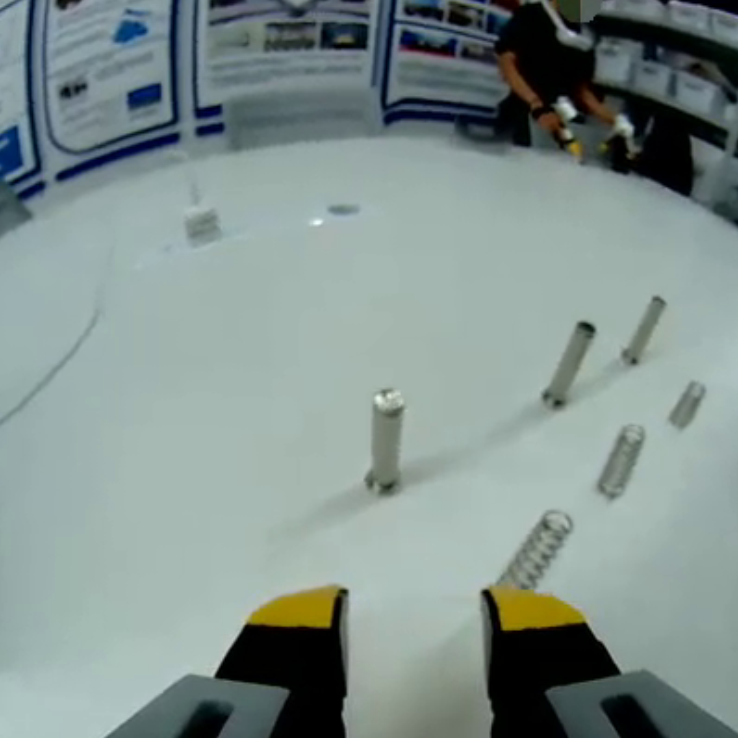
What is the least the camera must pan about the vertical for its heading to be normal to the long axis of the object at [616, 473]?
46 degrees
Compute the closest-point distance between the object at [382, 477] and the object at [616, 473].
107mm
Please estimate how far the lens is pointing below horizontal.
42 degrees
